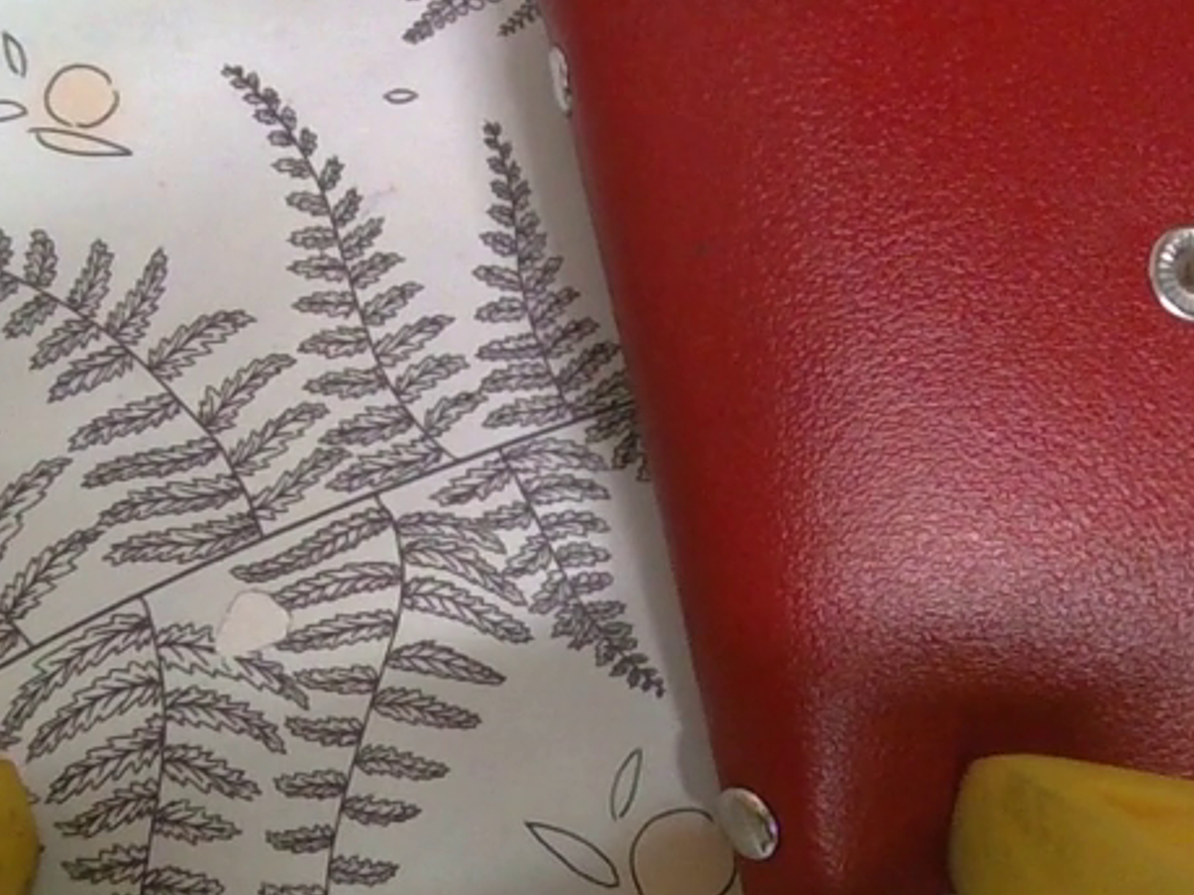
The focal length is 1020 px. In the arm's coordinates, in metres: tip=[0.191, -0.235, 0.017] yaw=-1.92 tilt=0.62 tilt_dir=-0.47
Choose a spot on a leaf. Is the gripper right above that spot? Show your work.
Leaf: at (583, 857)
Spot straight below the gripper: (527, 787)
Offset right in the image ≈ 0.006 m
Offset up in the image ≈ -0.006 m
Image right, in the arm's axes = (cos(yaw), sin(yaw)) = (cos(-1.92), sin(-1.92)) = (-0.342, -0.940)
Image up, in the arm's axes = (-sin(yaw), cos(yaw)) = (0.940, -0.342)
Move = offset right × image right + offset up × image up = 0.006 × (-0.342, -0.940) + (-0.006) × (0.940, -0.342) = (-0.008, -0.004) m
New position = tip + move = (0.191, -0.235) + (-0.008, -0.004) = (0.183, -0.239) m
Length of the move = √((-0.008)² + (-0.004)²) = 0.009 m
Lined up (within 0.02 m)? 0.009 < 0.02, so yes
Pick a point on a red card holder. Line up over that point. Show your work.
Red card holder: at (953, 89)
Spot straight below the gripper: (527, 787)
Offset right in the image ≈ 0.038 m
Offset up in the image ≈ 0.063 m
Image right, in the arm's axes = (cos(yaw), sin(yaw)) = (cos(-1.92), sin(-1.92)) = (-0.342, -0.940)
Image up, in the arm's axes = (-sin(yaw), cos(yaw)) = (0.940, -0.342)
Move = offset right × image right + offset up × image up = 0.038 × (-0.342, -0.940) + 0.063 × (0.940, -0.342) = (0.046, -0.057) m
New position = tip + move = (0.191, -0.235) + (0.046, -0.057) = (0.237, -0.292) m
Length of the move = √(0.046² + (-0.057)²) = 0.073 m
Lined up before the move (within 0.02 m)? 0.073 ≥ 0.02, so no
